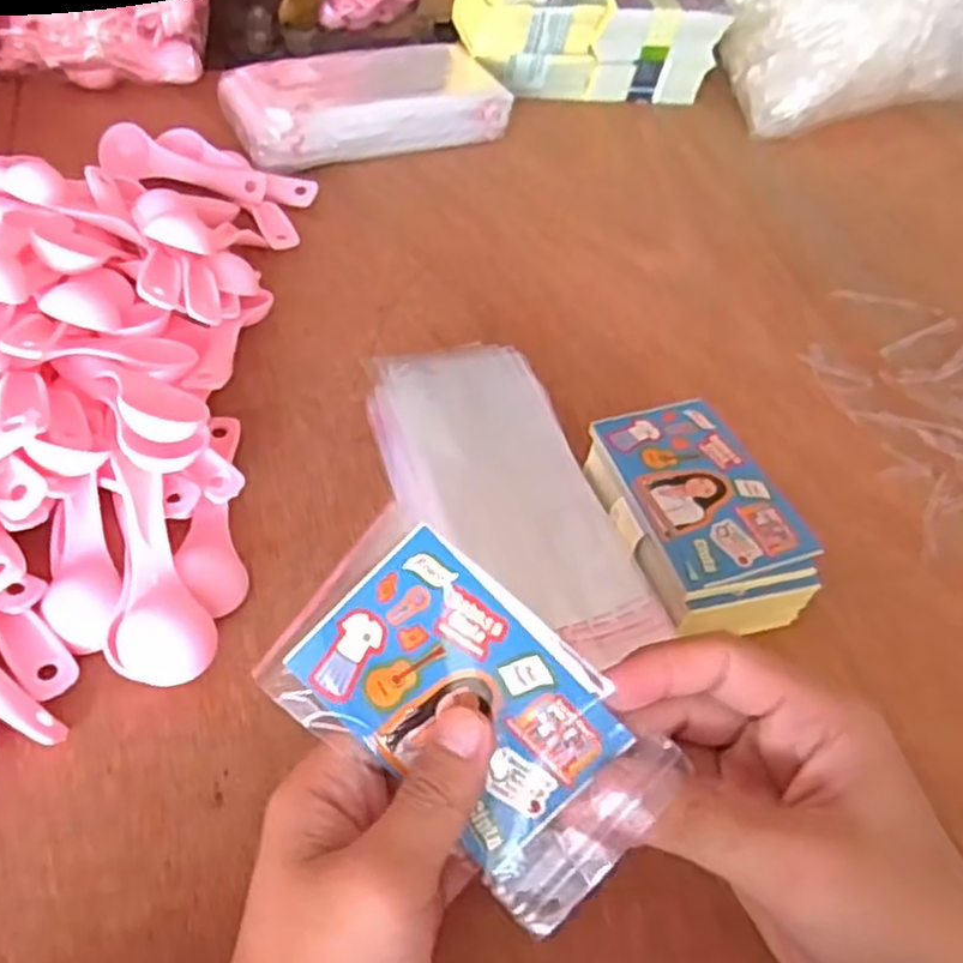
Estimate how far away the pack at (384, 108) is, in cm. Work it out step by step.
Edges: (229, 124), (501, 84)
Real span ≈ 19.5 cm
Apparent span = √((501 - 229)² + (124 - 84)²) = 275 px
Focal length ≈ 860 px
Depth = focal length × real span / apparent span = 860 × 19.5 / 275 = 61.0 cm
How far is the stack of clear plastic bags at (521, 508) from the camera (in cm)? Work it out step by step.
Edges: (425, 354), (598, 670)
Real span ≈ 16.5 cm
Apparent span = √((598 - 425)² + (670 - 354)²) = 360 px
Depth = focal length × real span / apparent span = 860 × 16.5 / 360 = 39.4 cm
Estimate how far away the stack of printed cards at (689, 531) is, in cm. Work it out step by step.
Edges: (645, 409), (778, 628)
Real span ≈ 11.2 cm
Apparent span = √((778 - 645)² + (628 - 409)²) = 256 px
Depth = focal length × real span / apparent span = 860 × 11.2 / 256 = 37.6 cm
